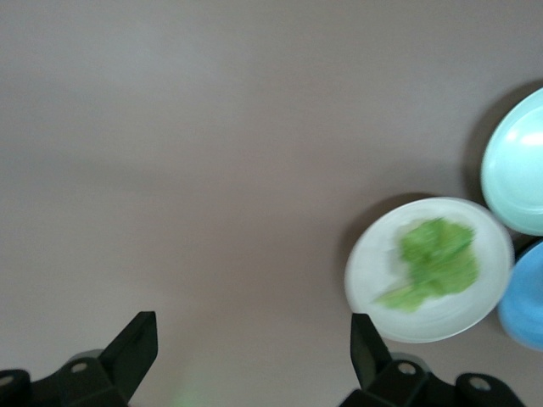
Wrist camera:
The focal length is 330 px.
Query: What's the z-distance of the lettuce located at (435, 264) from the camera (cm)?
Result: 46.6 cm.
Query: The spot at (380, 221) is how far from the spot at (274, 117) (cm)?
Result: 19.7 cm.
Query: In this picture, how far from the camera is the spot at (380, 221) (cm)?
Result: 43.9 cm.
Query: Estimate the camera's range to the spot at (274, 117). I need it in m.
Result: 0.428 m.
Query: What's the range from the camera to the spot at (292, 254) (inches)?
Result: 19.1 in.
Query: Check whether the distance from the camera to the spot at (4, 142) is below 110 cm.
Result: Yes.
